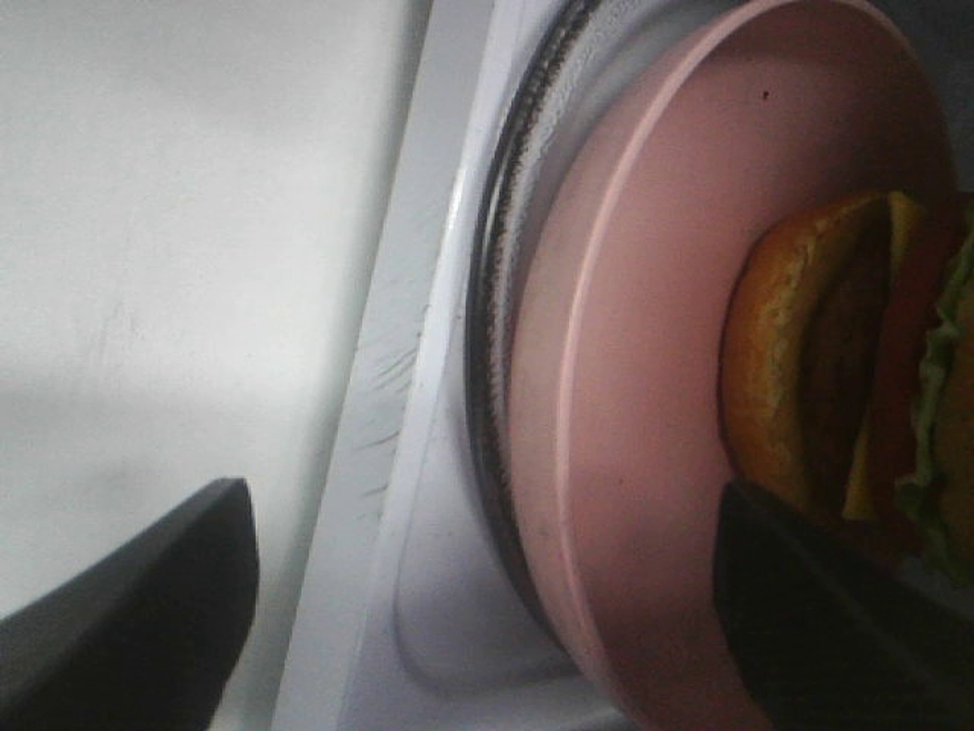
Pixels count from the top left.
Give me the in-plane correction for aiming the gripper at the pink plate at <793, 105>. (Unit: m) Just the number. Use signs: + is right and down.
(0.096, -0.054)
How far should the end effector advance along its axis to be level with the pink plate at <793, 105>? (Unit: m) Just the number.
0.140
